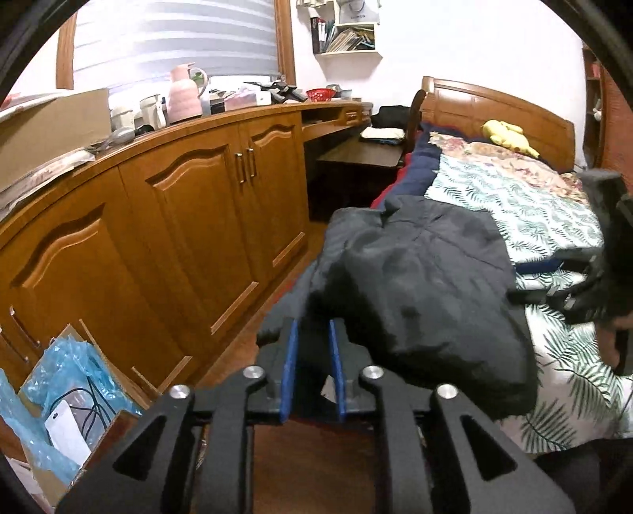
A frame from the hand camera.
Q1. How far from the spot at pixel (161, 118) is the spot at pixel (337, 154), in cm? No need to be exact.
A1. It comes to 95 cm.

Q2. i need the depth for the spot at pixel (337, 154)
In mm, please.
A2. Roughly 1282 mm from the viewpoint.

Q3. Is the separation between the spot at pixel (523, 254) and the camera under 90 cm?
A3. Yes.

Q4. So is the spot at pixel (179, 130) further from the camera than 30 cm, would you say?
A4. Yes.

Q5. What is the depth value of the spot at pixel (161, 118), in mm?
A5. Somewhere near 581 mm.

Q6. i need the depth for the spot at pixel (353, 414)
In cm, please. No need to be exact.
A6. The camera is 6 cm from the spot at pixel (353, 414).

